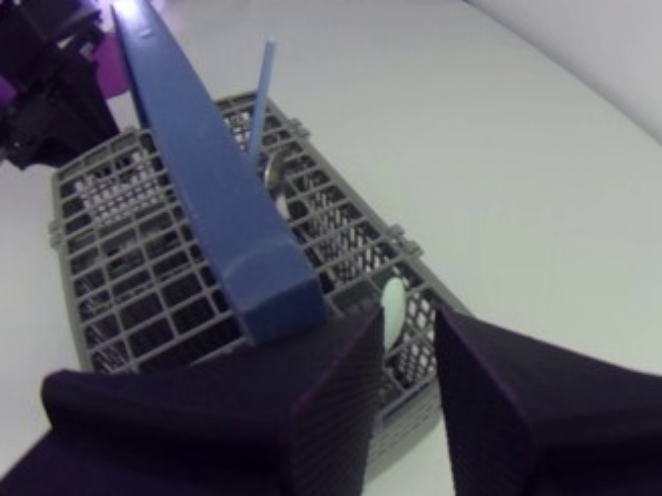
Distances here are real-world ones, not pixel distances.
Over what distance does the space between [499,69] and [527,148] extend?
0.17 meters

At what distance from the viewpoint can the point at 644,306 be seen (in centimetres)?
29.4

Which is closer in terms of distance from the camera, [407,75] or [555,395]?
[555,395]

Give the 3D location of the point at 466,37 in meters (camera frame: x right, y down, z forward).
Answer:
(0.188, -0.302, 0.590)

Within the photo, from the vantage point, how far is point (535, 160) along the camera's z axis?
1.344ft

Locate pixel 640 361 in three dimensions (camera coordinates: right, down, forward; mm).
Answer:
(214, 88, 267)

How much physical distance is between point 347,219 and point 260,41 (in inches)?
19.40

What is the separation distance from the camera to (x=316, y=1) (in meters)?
0.70

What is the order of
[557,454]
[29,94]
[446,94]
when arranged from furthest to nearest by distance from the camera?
[446,94] > [29,94] > [557,454]

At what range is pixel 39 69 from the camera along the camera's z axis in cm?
23.3

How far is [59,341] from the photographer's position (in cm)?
30.8

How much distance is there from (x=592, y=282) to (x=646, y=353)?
7.3 cm

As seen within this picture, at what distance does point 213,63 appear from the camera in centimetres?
56.3

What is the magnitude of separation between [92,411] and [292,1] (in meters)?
0.79

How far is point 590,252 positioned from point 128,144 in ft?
1.14

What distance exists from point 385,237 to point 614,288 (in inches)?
9.01

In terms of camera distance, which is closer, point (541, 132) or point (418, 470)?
point (418, 470)

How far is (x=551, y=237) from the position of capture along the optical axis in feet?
1.14

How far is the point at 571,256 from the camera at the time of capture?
33.3 cm

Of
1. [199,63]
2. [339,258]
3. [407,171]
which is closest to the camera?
[339,258]

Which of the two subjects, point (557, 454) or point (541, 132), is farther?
point (541, 132)

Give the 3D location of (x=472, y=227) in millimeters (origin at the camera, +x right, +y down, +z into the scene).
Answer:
(114, -16, 360)

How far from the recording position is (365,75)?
0.52 metres
